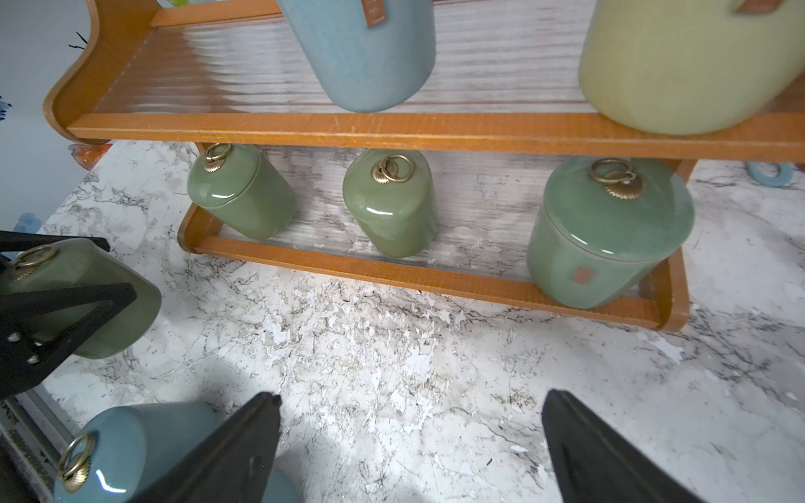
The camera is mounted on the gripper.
> In the wrist camera image, what side-to-side and up-down translation aligns the tool tip with the green canister at pixel 616,212?
Getting the TCP in line with the green canister at pixel 616,212 takes 12.0cm right and 3.4cm up.
> What planar move lines the claw up with the blue canister at pixel 373,65, no forward motion?
Aligning the claw with the blue canister at pixel 373,65 in the gripper's frame takes 1.7cm left and 10.2cm up.
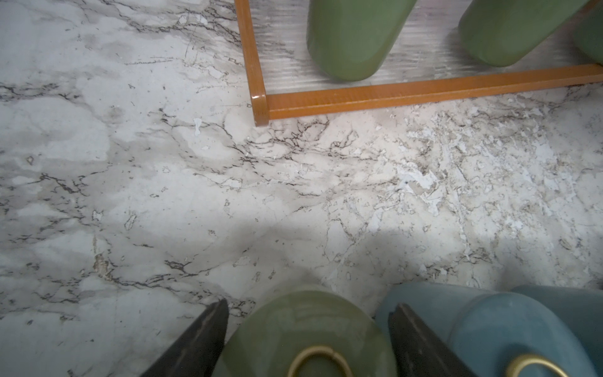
> In the wrist camera image, what side-to-side and up-down translation aligns the tool tip with the green canister at pixel 355,29?
Getting the TCP in line with the green canister at pixel 355,29 takes 3.4cm right and 11.5cm up.
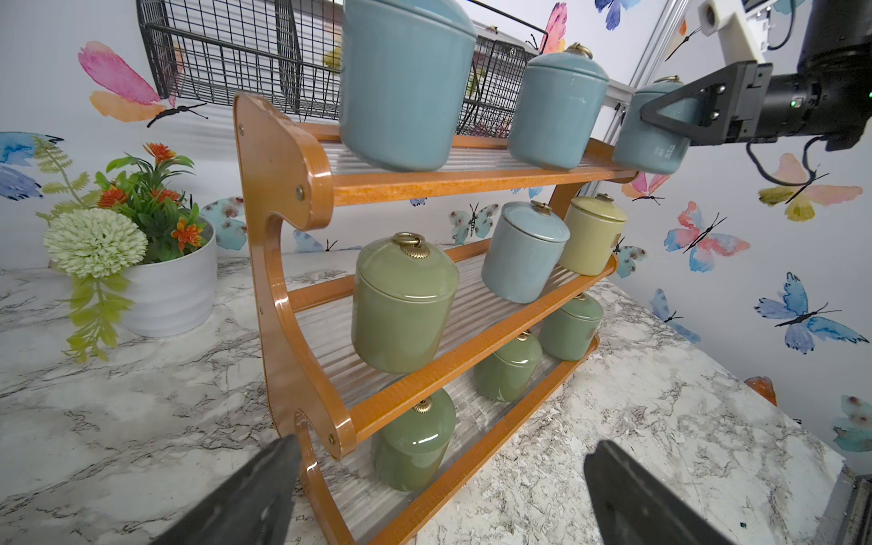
> In the wrist camera image, what side-to-side and up-down translation aligns the tool tip with the blue canister at pixel 407,40?
Getting the TCP in line with the blue canister at pixel 407,40 takes 1.6cm left and 11.8cm up.
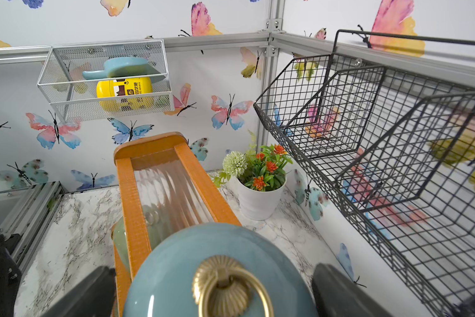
> In the wrist camera image, what side-to-side and up-down translation aligns the tool tip with the blue canister at pixel 216,275?
Getting the TCP in line with the blue canister at pixel 216,275 takes 0.2cm right and 2.2cm up.
